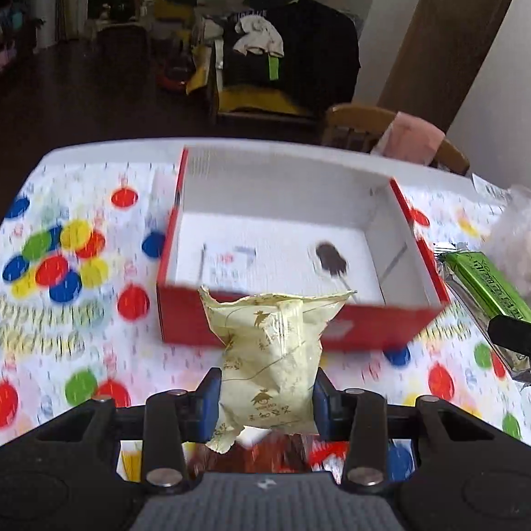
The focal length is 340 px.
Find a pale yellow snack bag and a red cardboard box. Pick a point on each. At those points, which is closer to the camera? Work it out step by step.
Pale yellow snack bag: at (269, 350), depth ≈ 13.0 cm
Red cardboard box: at (388, 326), depth ≈ 33.4 cm
Compare the depths: 13.0 < 33.4
Closer: pale yellow snack bag
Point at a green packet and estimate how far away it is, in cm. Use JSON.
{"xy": [485, 283], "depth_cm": 19.8}
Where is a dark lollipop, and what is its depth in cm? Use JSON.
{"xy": [332, 260], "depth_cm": 45.4}
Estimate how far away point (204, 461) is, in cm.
24.7
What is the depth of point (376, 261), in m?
0.47
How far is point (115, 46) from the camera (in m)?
2.69
